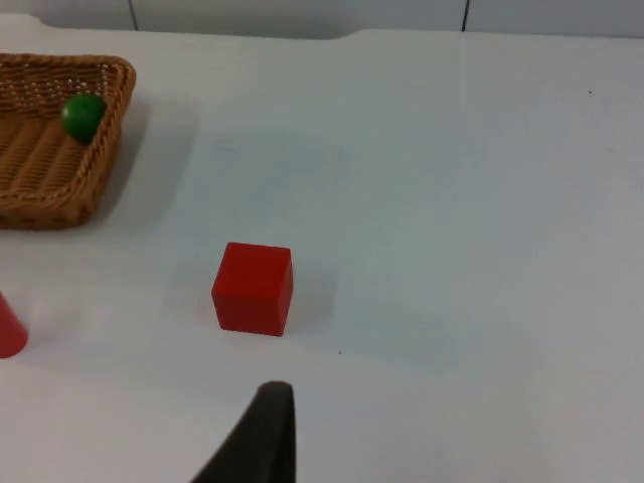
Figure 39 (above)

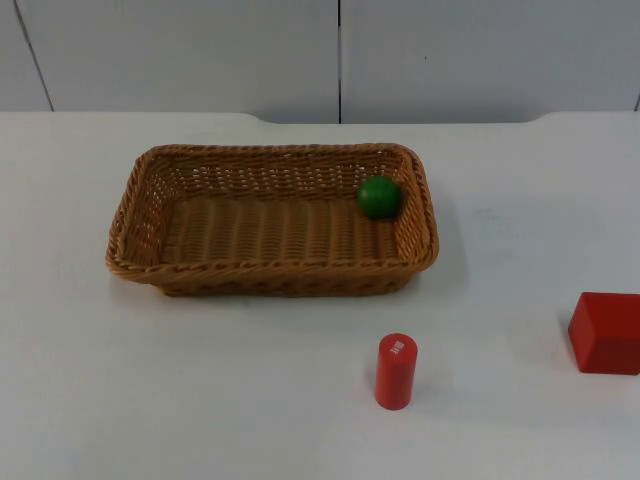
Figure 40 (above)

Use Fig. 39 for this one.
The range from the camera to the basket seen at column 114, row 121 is 526 mm.
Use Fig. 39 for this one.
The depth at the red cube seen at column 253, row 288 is 424 mm.
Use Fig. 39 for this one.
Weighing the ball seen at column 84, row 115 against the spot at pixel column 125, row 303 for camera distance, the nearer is the spot at pixel column 125, row 303.
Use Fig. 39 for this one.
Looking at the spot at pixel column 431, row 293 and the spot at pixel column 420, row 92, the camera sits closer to the spot at pixel column 431, row 293.
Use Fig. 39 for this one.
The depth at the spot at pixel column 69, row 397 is 427 mm.
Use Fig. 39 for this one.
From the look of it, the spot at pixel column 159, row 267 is 503 mm from the camera.
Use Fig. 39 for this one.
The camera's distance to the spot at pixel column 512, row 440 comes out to 402 mm.
